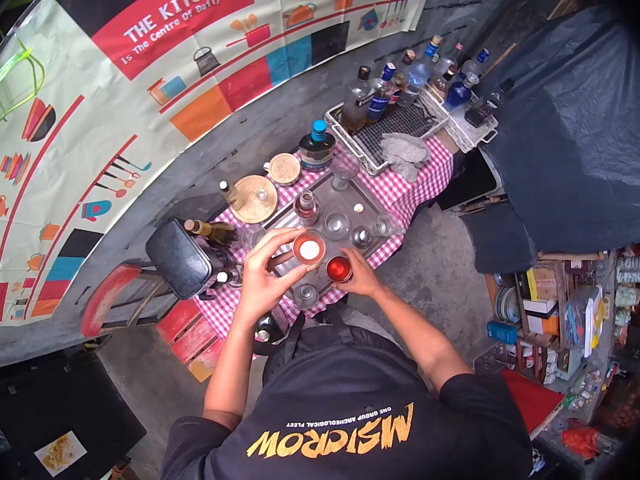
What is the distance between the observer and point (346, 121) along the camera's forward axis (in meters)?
0.748

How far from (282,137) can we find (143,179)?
452 millimetres

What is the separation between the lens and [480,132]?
846mm

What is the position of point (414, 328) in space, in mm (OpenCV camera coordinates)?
(206, 192, 479)

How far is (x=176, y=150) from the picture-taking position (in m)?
0.426

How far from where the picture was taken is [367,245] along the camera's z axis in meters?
0.821

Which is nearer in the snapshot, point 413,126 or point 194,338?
point 413,126

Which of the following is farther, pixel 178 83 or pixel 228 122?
pixel 228 122

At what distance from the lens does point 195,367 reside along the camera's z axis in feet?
3.301

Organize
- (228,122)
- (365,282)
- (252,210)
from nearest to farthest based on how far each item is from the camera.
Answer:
(228,122) → (365,282) → (252,210)

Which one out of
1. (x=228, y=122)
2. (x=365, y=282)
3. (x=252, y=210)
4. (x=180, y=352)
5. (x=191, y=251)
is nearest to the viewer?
(x=228, y=122)

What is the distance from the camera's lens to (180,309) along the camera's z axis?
1.030m

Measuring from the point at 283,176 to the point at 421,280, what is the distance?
1.242 metres

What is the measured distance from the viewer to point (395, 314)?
0.545m

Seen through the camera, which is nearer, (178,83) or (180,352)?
(178,83)

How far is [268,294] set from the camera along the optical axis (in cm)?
36.0

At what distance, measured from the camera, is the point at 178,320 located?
1019 millimetres

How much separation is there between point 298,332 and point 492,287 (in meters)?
1.816

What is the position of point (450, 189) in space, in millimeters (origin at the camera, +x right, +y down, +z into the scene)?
(870, -329, 1445)

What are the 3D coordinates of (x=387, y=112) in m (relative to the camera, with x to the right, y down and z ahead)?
(0.257, -0.474, 0.805)

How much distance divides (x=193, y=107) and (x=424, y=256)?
1597 mm

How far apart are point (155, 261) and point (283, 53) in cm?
58.2

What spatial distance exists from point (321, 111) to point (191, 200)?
0.488 m
